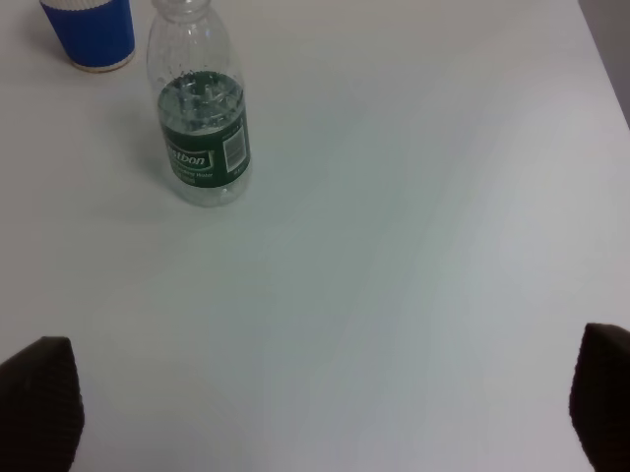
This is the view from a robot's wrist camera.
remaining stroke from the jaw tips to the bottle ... 27.2 centimetres
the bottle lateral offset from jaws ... Left by 7.5 centimetres
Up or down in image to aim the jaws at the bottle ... Up
